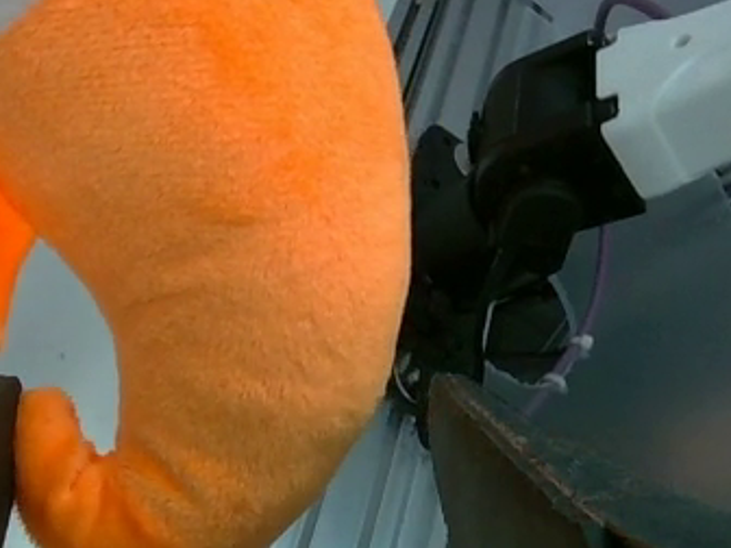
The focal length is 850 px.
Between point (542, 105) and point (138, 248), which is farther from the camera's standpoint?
point (542, 105)

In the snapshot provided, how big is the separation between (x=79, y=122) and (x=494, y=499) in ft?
0.252

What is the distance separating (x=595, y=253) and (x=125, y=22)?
1.712 feet

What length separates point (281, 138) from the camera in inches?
4.74

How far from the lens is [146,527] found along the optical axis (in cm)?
12.8

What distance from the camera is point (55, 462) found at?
13.1 centimetres

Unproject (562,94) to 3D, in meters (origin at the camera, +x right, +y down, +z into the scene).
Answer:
(0.087, -0.080, 0.397)

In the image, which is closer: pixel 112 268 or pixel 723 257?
pixel 112 268

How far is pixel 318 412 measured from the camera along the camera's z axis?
12.9 cm

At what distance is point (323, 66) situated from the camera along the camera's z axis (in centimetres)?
12.3

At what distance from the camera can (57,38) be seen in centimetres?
11.6

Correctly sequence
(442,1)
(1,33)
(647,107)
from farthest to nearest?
(442,1)
(647,107)
(1,33)

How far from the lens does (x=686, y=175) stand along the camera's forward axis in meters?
0.385

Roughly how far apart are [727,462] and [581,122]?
30.6 cm

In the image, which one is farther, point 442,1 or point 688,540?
point 442,1

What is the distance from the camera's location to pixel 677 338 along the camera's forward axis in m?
0.610

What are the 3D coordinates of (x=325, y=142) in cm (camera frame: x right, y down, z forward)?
(-0.6, -1.9, 12.3)

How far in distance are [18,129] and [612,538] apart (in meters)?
0.096

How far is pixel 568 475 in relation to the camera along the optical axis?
0.322 feet

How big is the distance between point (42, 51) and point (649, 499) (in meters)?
0.096

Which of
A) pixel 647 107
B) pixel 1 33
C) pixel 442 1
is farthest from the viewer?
pixel 442 1

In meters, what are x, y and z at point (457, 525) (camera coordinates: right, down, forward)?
(0.014, 0.039, 0.132)
